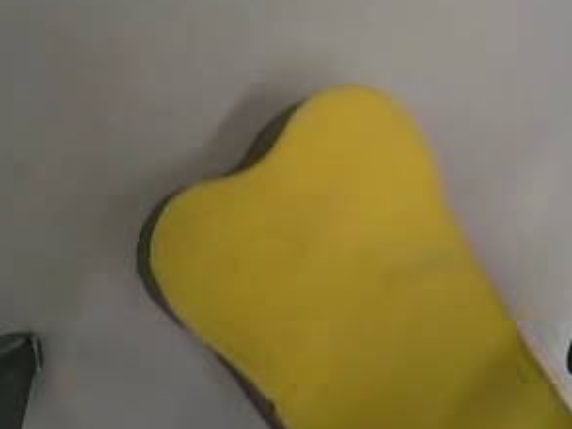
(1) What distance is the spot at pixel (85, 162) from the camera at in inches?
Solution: I'd estimate 4.0 inches.
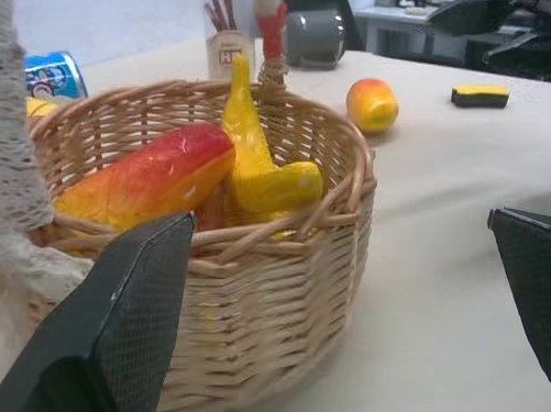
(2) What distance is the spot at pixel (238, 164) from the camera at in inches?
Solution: I'd estimate 9.5 inches.
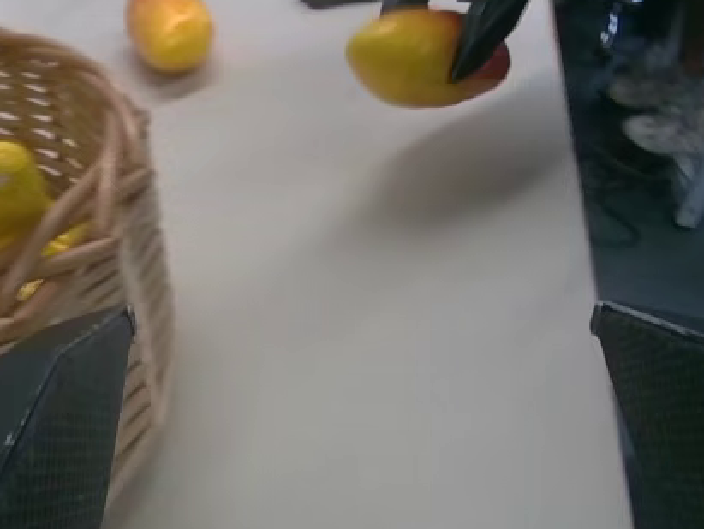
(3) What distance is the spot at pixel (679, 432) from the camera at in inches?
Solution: I'd estimate 3.4 inches.
